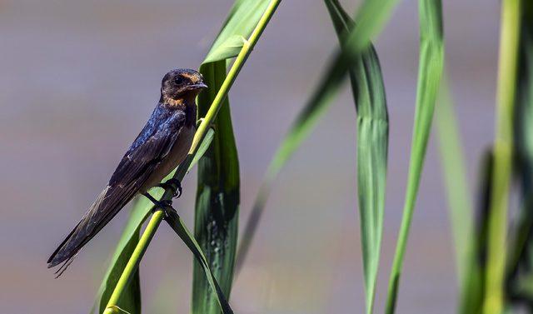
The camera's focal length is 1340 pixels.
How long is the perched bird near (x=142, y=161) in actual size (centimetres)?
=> 15.5 centimetres
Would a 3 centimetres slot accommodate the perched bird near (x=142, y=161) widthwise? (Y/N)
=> N
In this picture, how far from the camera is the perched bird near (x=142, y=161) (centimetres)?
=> 85.0 centimetres
